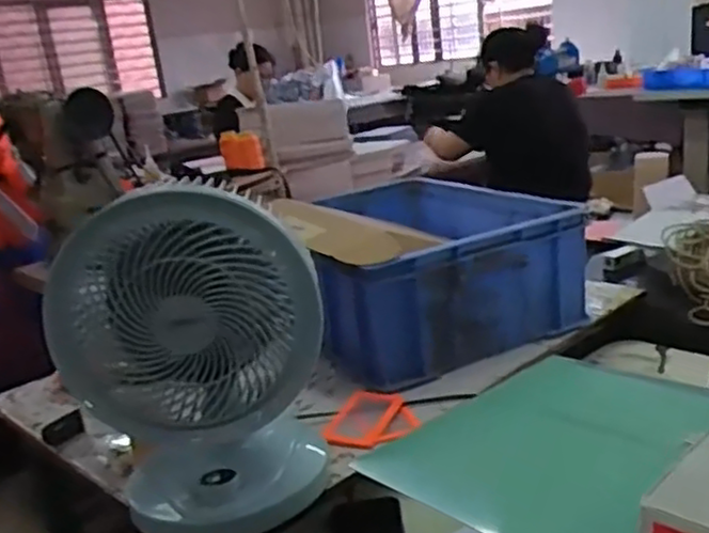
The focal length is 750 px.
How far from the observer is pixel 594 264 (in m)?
1.303

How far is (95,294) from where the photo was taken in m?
0.646

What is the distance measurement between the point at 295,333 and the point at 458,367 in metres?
0.366

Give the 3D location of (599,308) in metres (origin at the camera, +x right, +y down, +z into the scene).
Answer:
(0.349, 0.059, 1.061)

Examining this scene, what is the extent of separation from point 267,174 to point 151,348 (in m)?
0.863

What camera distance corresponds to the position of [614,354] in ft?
3.529

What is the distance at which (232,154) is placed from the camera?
166.3 cm

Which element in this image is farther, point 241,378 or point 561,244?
point 561,244

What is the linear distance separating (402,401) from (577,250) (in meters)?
0.318

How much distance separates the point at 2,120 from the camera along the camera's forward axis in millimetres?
2000

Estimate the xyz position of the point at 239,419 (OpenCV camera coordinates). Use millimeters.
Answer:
(-102, 136, 667)

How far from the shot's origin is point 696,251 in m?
1.082

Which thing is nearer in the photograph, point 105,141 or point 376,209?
point 376,209

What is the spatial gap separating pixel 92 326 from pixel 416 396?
37.9 cm

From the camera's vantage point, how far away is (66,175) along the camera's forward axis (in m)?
1.632

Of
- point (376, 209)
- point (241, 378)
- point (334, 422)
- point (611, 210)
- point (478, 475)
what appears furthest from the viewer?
point (611, 210)

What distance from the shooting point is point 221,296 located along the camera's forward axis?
0.648 m

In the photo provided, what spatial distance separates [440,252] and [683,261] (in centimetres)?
41.9

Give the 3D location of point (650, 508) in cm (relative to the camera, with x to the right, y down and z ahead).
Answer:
(7.5, 6.1, 18.7)

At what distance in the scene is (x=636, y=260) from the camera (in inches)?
51.55

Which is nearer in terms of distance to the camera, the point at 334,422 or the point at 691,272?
the point at 334,422

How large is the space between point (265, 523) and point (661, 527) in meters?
0.537

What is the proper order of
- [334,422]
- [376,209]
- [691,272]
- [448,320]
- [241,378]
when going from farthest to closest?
[376,209] → [691,272] → [448,320] → [334,422] → [241,378]
